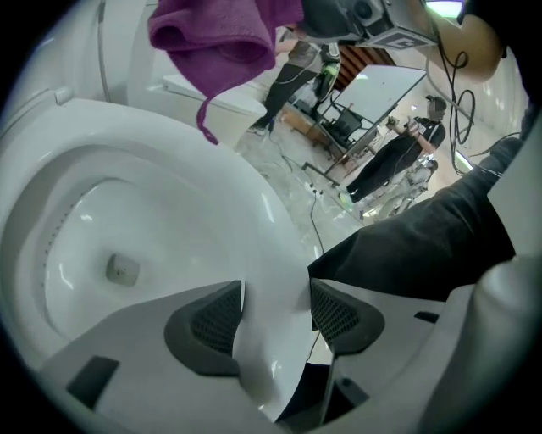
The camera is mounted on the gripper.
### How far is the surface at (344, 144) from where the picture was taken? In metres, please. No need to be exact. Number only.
2.13

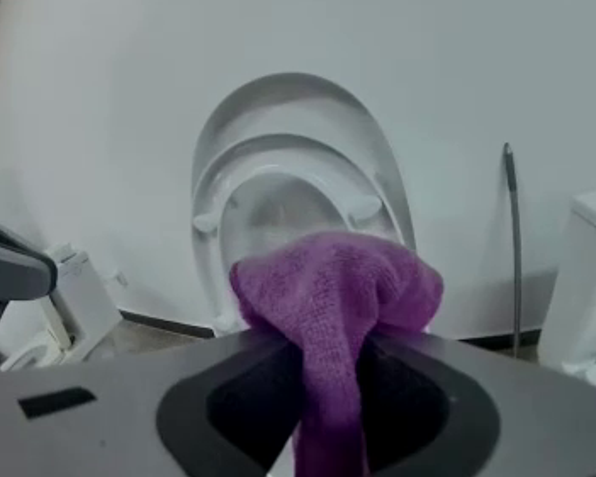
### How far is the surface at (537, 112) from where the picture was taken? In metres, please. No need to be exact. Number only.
0.43

